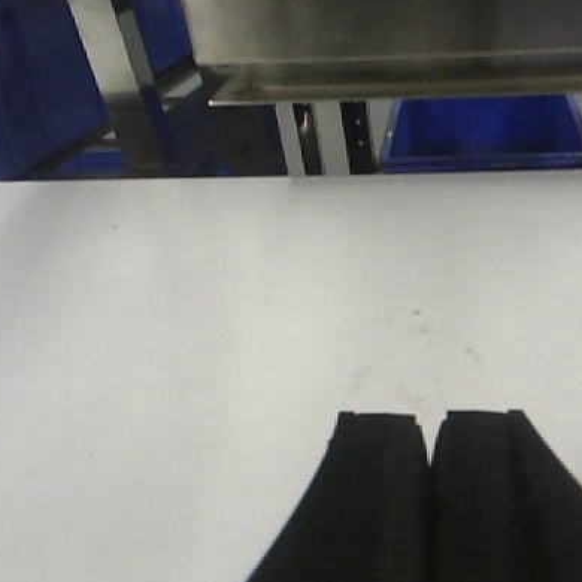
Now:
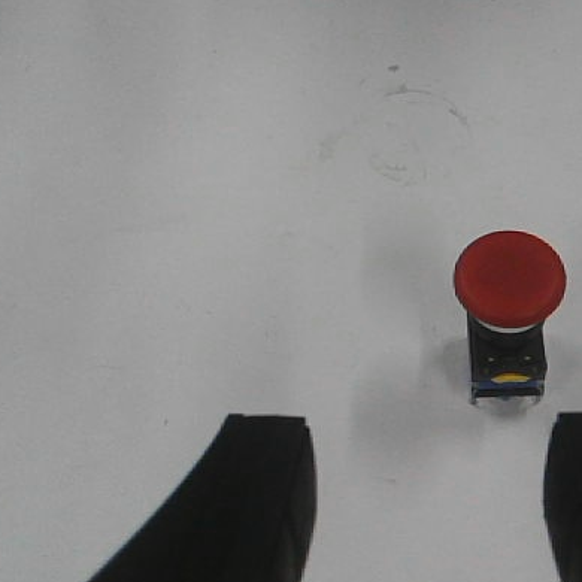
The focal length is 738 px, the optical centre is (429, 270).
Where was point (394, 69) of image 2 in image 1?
[417, 313]
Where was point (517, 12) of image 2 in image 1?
[521, 266]
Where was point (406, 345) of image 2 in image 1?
hidden
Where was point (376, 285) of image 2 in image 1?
hidden
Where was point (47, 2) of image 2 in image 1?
[126, 255]
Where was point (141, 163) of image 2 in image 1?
[195, 394]
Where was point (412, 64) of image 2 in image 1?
[432, 309]
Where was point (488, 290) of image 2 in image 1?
hidden
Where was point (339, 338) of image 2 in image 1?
hidden
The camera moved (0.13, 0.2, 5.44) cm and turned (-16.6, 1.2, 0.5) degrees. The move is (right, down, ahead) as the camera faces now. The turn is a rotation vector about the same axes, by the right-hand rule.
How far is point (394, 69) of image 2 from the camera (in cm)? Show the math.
In image 1: (417, 313)
Lens distortion: small
Corrected for the turn = (417, 313) rotated by (16.6, -1.2, -0.5) degrees = (400, 96)
Shift in y = 96 - 69 = 27 px
Pixels from centre = 96 - 270 = -174 px
Depth = (focal length · move down - pixels from centre · move ahead) / shift = (738 · 0.2 - (-174) · 5.44) / 27 = (147.6 - (-946.56)) / 27 = 1094.16 / 27 = 40.5 cm
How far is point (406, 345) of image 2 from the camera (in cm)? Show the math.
In image 1: hidden, so can't triangulate
Depth ≈ 32.3 cm
